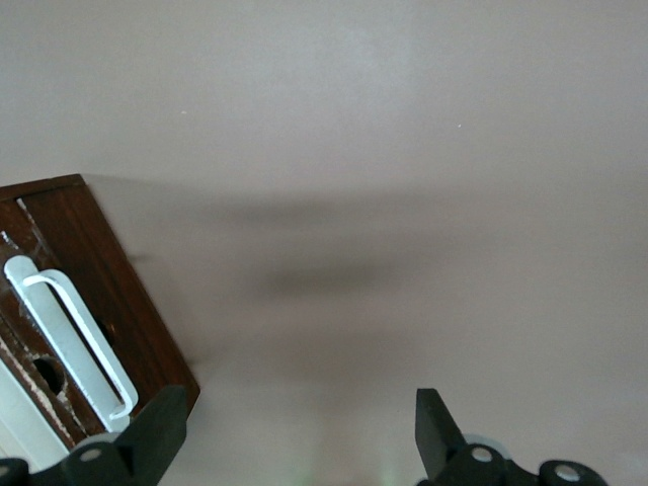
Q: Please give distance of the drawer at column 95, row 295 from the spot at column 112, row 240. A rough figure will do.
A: 92mm.
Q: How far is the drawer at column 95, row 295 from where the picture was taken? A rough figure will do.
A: 449mm.
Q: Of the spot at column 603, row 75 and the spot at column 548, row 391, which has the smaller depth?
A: The spot at column 603, row 75.
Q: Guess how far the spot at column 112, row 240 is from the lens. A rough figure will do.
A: 514mm.
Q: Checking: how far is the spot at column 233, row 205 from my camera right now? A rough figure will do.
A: 508mm.
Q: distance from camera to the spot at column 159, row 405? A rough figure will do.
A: 128mm.
